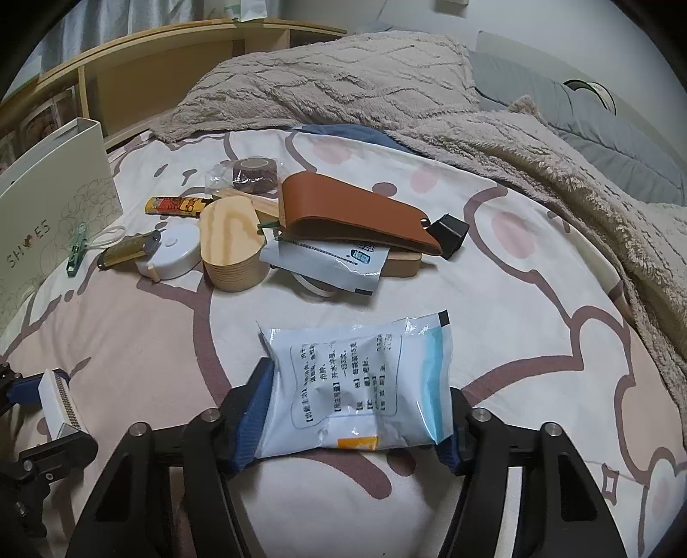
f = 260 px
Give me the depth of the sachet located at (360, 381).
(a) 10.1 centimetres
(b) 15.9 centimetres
a
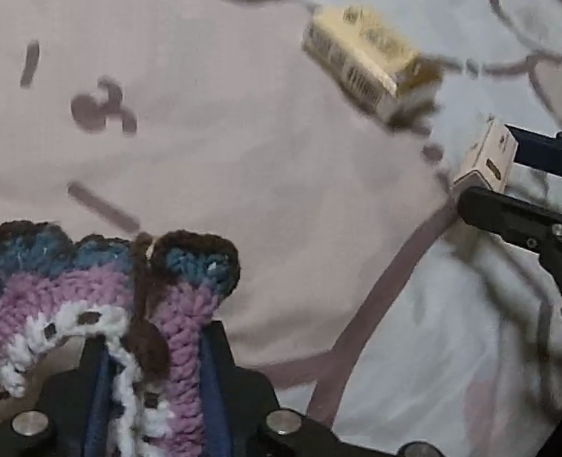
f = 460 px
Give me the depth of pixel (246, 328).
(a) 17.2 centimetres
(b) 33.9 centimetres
a
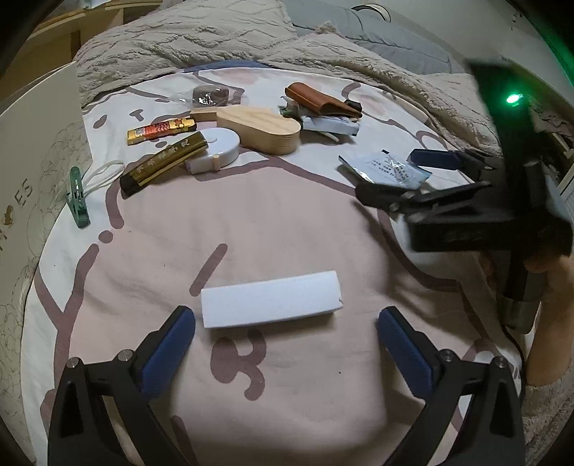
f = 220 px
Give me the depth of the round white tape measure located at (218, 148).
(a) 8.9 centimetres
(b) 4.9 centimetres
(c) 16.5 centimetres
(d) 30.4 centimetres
c
